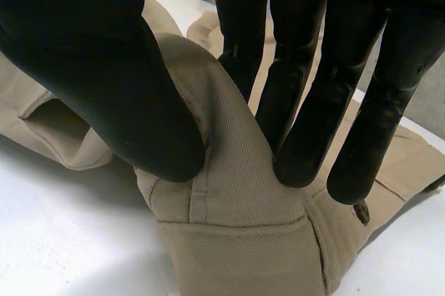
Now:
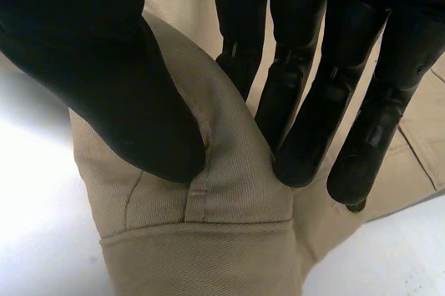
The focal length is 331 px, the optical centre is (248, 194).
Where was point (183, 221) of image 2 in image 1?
moved
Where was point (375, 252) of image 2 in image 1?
out of view
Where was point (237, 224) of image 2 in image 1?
moved
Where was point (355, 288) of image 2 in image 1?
out of view
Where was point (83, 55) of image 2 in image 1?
on the gripper
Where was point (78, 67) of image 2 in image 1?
on the gripper
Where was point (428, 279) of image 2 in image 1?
out of view
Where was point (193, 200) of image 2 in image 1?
moved
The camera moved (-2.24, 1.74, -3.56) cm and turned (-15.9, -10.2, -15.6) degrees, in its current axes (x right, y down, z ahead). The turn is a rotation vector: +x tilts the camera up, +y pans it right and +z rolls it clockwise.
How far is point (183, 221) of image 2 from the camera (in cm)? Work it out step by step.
Same point in image 1: it moved, so can't triangulate
Estimated depth: about 11.4 cm
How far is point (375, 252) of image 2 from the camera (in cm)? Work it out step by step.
Same point in image 1: out of view, so can't triangulate
Estimated depth: about 20.1 cm
